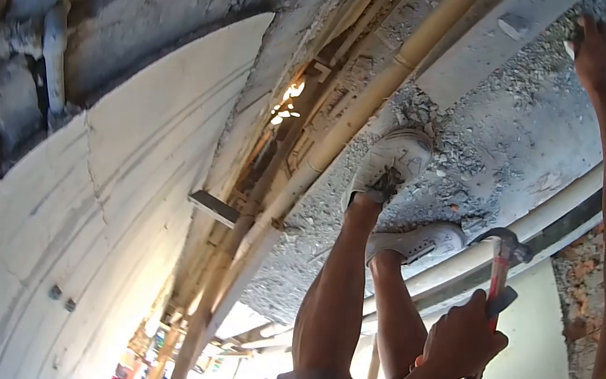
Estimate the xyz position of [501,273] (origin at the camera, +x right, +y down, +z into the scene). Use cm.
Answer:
(26.5, 11.0, 30.9)

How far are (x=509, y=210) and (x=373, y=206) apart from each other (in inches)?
12.39

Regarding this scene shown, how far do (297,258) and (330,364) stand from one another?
590 millimetres

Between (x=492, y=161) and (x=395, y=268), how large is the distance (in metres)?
0.313

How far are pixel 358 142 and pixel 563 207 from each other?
534mm

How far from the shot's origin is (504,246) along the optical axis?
0.323 metres

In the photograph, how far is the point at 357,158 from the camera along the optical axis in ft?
1.942

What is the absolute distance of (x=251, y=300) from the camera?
1.328m

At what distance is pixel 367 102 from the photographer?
0.591m

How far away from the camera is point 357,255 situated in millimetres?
488

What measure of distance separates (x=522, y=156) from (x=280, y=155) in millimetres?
1295

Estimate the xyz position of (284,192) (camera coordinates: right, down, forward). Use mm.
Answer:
(-58, 8, 910)

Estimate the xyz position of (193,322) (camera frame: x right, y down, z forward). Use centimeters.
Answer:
(-38.0, 44.7, 86.2)

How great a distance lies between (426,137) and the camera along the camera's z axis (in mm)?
461

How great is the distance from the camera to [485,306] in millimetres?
275

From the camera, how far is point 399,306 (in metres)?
0.524

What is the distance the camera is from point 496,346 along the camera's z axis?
24.9 centimetres

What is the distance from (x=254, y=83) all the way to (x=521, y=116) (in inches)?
43.23
